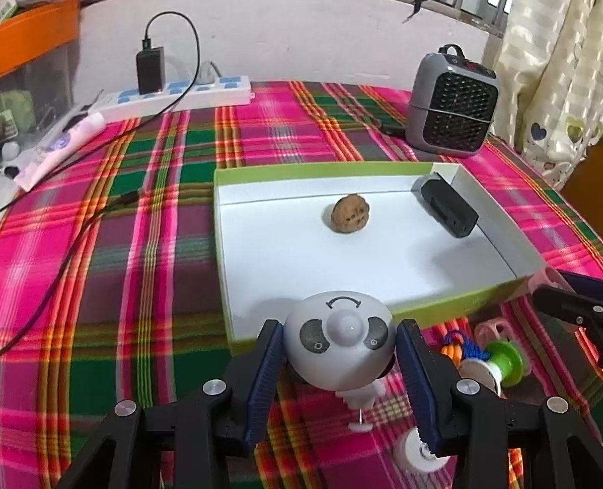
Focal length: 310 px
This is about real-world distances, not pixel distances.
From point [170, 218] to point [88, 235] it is 78 mm.
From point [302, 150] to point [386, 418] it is 274 mm.
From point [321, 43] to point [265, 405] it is 620 mm.
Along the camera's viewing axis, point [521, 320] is 195 mm out.
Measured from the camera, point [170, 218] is 240 mm away.
